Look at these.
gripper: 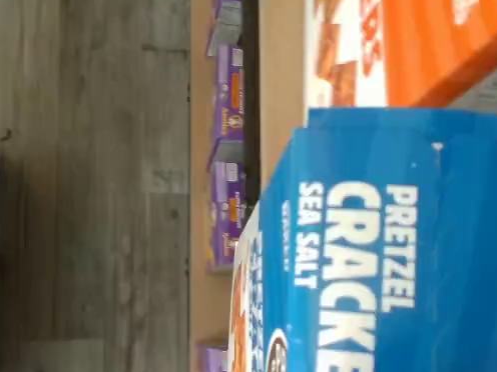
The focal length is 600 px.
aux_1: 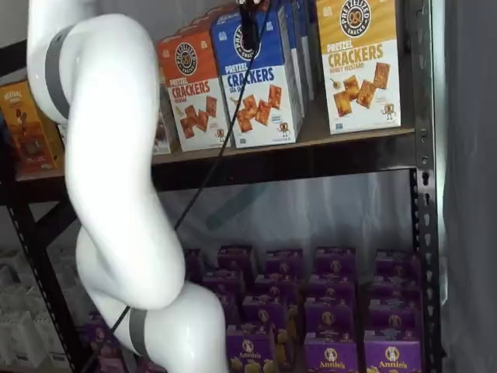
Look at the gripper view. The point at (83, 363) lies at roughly 97.2 centimeters from the camera.
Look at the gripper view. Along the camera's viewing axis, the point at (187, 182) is 106.1 centimeters out.
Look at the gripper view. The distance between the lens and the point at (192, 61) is 104.9 centimeters.
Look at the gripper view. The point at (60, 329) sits 97.9 centimeters from the camera.
